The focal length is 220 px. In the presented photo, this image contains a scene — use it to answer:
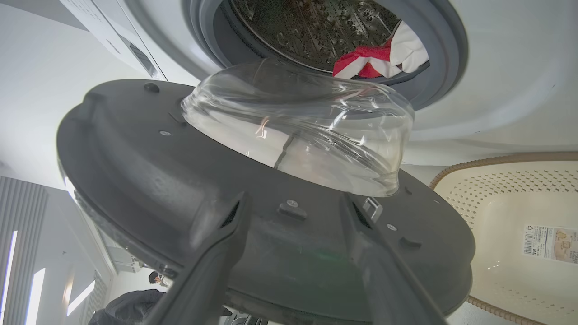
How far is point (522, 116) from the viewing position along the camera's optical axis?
233 mm

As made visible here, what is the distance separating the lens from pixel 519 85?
0.663 feet

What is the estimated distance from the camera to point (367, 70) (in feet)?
1.312

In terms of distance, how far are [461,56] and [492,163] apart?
0.279 metres

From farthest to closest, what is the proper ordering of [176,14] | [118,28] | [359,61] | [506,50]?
[359,61]
[118,28]
[176,14]
[506,50]

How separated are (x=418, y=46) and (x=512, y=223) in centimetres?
39.8

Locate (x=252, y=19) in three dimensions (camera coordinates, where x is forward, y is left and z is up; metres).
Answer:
(0.356, 0.057, 0.230)

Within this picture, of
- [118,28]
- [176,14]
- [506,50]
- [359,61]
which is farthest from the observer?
[359,61]

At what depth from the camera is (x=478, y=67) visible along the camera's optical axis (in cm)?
20.1

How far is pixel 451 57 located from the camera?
197 mm

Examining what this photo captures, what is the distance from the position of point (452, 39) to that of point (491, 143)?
25.2cm

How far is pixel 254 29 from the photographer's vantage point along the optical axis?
36.2 centimetres

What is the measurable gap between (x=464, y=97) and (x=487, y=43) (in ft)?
0.361

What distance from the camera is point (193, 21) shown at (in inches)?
9.74

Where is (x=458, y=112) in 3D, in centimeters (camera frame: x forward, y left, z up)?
(30.2, -23.7, 6.7)

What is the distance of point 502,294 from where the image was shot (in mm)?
347

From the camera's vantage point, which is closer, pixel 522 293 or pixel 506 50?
pixel 506 50

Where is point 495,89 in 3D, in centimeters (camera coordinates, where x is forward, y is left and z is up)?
(22.3, -21.7, 7.5)

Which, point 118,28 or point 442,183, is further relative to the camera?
point 442,183

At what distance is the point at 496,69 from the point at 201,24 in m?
0.305

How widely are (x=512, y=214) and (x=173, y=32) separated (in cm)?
66.4

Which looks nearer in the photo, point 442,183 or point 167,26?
point 167,26

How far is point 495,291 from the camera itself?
1.171ft
